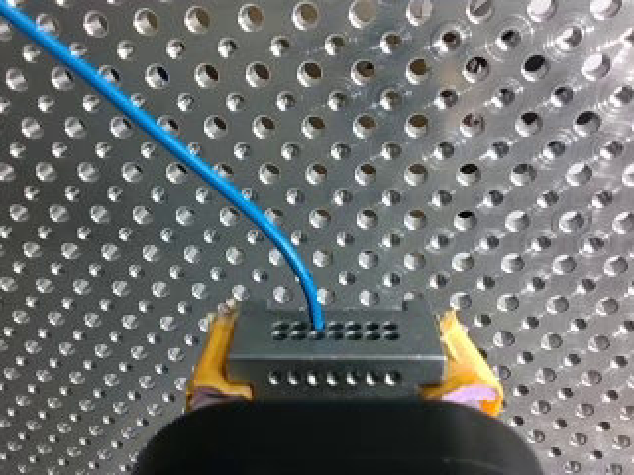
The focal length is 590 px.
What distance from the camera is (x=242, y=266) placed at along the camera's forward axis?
271 mm

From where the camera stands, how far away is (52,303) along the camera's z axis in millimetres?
302

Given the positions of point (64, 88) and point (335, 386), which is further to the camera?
point (64, 88)

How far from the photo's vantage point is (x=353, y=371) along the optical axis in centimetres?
11.1

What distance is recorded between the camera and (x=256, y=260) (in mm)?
269

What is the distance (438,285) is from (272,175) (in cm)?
8.7

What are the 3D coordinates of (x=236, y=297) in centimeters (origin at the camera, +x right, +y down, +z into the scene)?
(-3.8, 2.9, 28.2)

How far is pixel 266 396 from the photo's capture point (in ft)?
0.374

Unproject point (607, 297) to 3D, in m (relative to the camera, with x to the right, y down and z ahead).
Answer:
(0.122, 0.025, 0.249)

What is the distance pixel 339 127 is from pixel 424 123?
0.033 meters

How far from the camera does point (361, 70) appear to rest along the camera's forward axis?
0.224 metres

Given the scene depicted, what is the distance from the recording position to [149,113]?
0.797ft

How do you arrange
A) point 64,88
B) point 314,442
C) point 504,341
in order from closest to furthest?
point 314,442
point 64,88
point 504,341

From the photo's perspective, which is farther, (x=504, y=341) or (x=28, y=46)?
(x=504, y=341)

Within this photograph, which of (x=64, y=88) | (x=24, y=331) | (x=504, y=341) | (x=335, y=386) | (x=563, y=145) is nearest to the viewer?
(x=335, y=386)

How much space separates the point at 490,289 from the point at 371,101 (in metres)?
0.097

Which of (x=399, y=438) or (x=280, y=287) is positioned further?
(x=280, y=287)

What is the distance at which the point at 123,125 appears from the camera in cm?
25.1

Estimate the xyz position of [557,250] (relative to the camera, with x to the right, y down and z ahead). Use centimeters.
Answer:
(9.8, 0.5, 24.3)

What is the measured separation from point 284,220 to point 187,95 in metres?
0.064

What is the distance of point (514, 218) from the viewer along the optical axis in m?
0.243

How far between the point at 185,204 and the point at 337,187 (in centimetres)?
6.8

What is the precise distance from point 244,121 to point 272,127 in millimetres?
11
